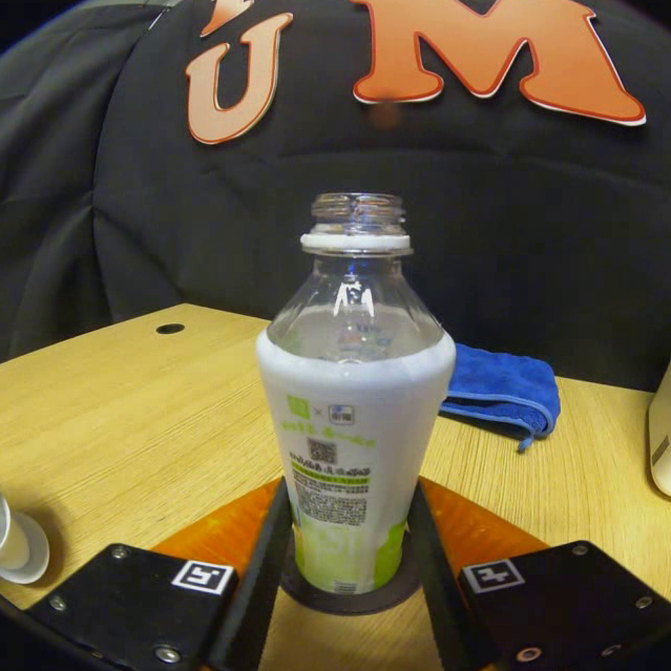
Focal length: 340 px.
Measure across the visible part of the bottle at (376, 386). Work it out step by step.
True size: about 5.1 cm
Edges: (270, 407), (452, 372)
Apparent size = sqrt((452 - 270)^2 + (407 - 372)^2) = 185 px
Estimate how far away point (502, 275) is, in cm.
34.6
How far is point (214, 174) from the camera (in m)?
0.467
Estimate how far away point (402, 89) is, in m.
0.284
